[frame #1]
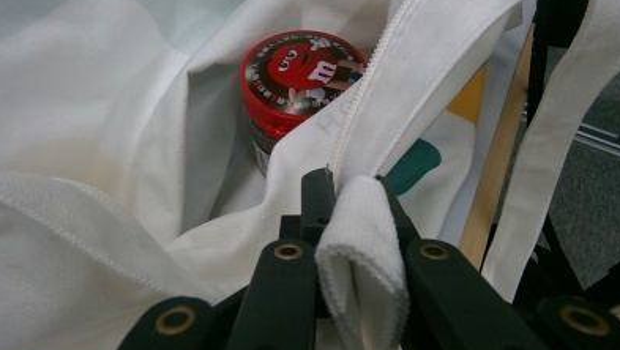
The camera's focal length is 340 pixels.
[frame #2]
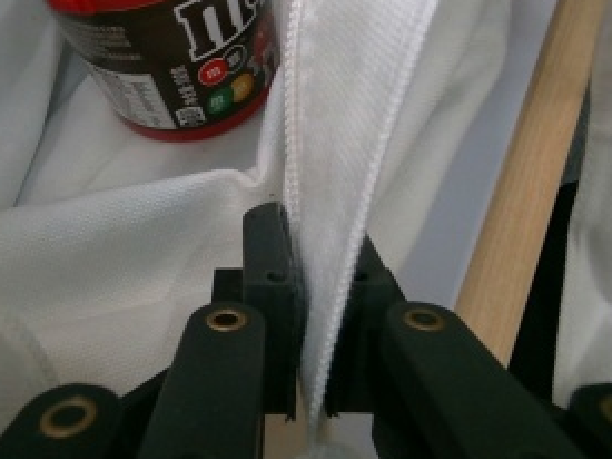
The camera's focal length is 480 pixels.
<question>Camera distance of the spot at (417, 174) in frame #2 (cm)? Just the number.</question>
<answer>15.0</answer>
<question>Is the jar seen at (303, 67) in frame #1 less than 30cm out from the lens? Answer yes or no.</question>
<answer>Yes.</answer>
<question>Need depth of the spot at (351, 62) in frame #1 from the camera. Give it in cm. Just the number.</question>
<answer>17.9</answer>
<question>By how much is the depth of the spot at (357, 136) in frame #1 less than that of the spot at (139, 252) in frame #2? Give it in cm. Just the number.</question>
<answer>2.3</answer>
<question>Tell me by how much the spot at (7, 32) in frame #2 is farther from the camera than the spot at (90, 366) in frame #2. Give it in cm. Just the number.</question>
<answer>4.2</answer>
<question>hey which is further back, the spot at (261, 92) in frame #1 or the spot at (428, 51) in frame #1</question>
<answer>spot at (261, 92) in frame #1</answer>
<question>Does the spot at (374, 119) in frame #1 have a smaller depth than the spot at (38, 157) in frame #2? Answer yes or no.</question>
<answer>Yes.</answer>
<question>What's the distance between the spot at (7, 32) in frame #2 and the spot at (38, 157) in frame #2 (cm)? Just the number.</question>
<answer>4.5</answer>
